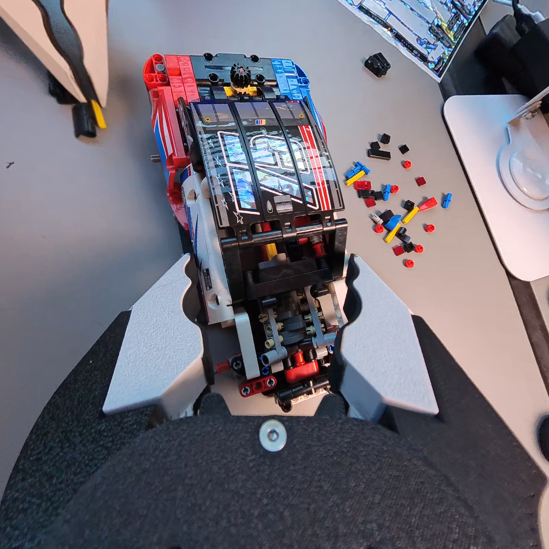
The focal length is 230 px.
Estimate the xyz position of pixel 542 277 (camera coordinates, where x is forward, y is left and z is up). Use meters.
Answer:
(0.251, -0.291, -0.004)

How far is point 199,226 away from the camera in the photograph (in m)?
0.134

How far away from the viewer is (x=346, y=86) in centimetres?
24.2

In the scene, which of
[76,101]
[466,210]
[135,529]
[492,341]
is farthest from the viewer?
[466,210]

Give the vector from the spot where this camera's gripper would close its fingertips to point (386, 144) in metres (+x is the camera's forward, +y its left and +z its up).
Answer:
(0.087, -0.116, 0.121)

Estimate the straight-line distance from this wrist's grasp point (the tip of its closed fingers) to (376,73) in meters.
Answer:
0.255

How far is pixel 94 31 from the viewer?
0.147 meters

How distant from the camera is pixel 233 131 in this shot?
127 millimetres

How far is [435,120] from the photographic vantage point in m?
0.261

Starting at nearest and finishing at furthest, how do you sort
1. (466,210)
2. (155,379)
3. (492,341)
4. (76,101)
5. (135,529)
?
(135,529) < (155,379) < (76,101) < (492,341) < (466,210)

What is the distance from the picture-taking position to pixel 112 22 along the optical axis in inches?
7.74

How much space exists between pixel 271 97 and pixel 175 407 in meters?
0.186

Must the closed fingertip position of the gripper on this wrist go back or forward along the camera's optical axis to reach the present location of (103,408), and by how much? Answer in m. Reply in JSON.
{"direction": "back", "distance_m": 0.095}

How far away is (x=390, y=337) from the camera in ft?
0.254

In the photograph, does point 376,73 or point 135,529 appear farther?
point 376,73

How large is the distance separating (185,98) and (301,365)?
0.182 meters

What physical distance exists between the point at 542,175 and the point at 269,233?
359 millimetres

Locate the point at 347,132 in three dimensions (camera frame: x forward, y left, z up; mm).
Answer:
(231, -73, 143)

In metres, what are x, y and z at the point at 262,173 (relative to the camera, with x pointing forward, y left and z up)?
(0.123, 0.006, 0.054)

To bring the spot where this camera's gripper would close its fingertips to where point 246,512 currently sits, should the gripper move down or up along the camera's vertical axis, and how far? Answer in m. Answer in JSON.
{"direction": "down", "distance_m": 0.056}

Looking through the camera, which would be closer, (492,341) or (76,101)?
(76,101)

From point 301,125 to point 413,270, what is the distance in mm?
163

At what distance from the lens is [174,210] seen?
0.526ft

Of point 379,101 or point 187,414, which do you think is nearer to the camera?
point 187,414

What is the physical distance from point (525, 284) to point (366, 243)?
0.619 feet

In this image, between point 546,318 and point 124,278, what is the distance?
0.401 metres

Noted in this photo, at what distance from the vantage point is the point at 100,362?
69 millimetres
